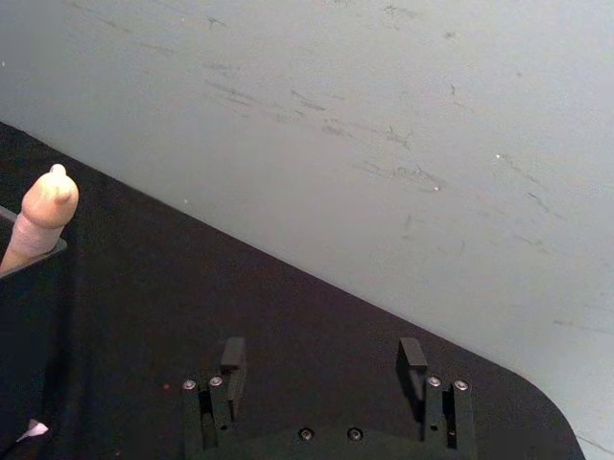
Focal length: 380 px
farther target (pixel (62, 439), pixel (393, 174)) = pixel (393, 174)
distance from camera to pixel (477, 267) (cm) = 39.5
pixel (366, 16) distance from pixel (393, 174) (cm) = 15.0
